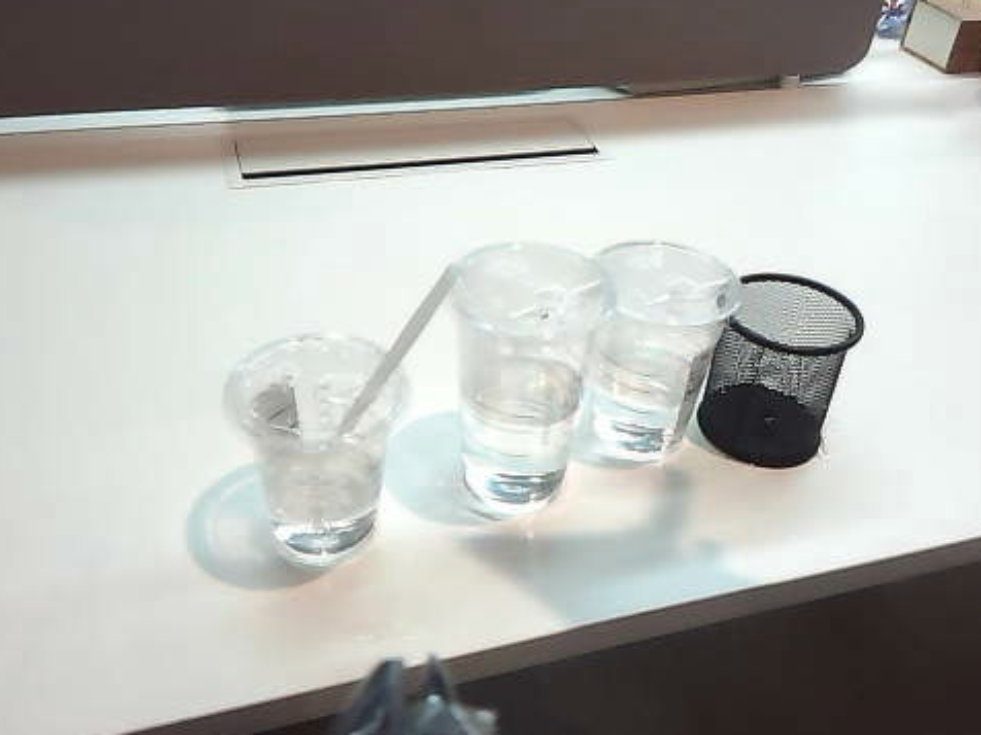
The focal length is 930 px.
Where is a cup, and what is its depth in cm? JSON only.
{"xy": [289, 394], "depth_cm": 51.0}
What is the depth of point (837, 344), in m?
0.578
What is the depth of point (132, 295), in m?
0.743
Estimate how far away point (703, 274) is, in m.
0.584
